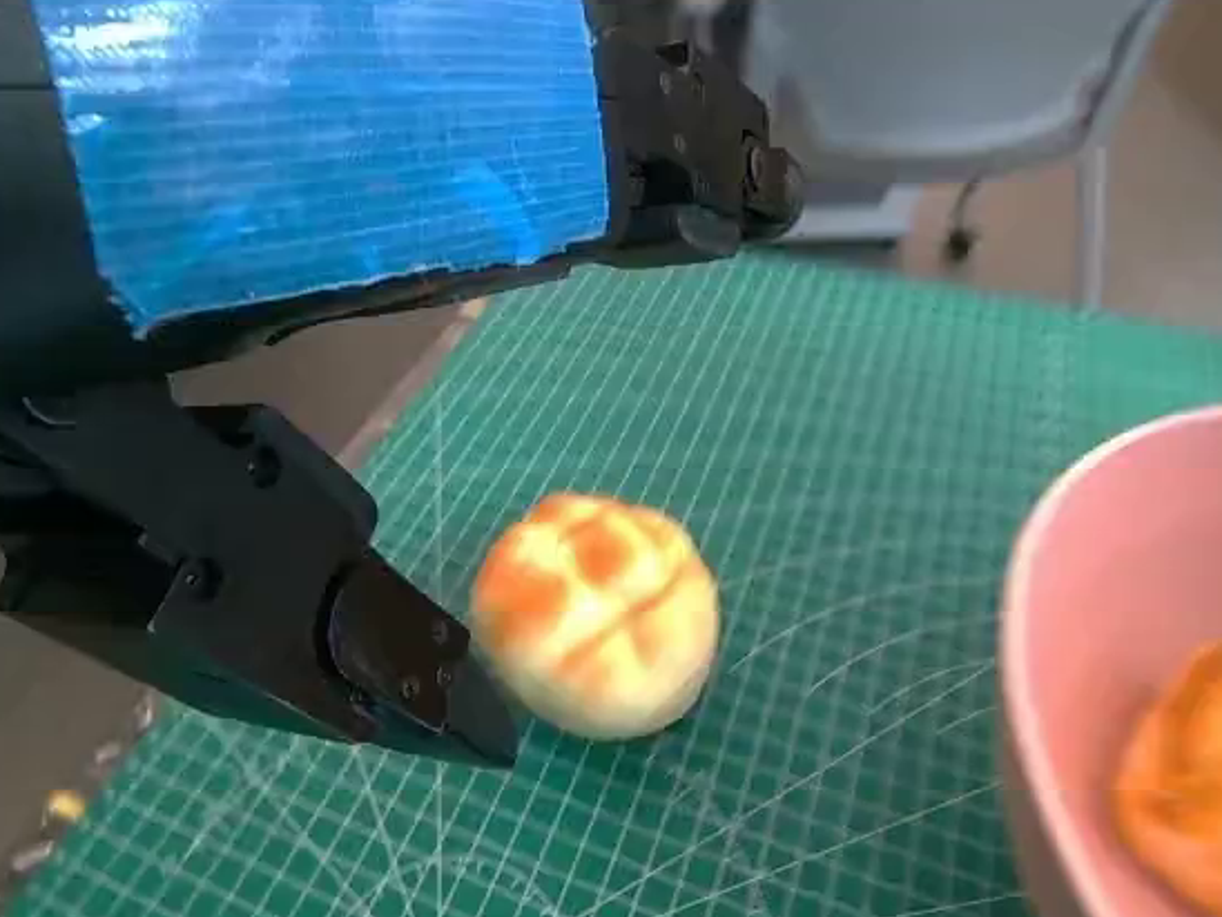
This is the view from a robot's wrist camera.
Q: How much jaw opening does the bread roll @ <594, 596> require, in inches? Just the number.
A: 2.9
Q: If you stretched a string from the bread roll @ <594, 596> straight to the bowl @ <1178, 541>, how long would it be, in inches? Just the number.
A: 6.3
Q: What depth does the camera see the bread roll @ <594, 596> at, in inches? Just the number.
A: 10.0
